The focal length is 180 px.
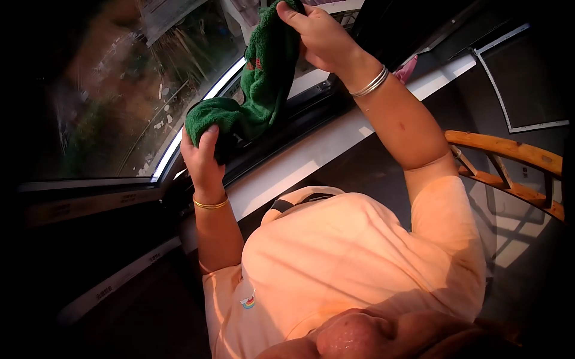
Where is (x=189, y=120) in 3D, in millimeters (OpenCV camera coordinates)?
(-145, -84, 214)

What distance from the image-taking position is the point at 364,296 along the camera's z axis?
15.6 centimetres

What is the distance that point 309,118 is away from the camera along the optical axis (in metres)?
0.458

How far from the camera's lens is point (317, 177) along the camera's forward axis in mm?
2362

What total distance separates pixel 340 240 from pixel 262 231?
0.130m

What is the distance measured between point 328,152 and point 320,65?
320mm

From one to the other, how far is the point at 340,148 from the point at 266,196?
253 millimetres

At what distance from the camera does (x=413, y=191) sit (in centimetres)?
25.6

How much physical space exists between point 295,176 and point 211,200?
0.282 m

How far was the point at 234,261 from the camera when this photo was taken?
0.315m

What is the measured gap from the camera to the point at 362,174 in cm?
229.9

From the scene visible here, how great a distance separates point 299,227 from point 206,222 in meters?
0.159

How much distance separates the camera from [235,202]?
49.4 centimetres

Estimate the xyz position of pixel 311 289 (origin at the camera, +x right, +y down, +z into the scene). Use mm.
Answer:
(20, 126, 186)

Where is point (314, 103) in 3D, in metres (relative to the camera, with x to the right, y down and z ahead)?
(0.049, -0.196, 0.434)

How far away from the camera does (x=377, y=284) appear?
0.163m

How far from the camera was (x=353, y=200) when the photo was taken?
0.881 ft

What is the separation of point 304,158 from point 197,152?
32.8 centimetres
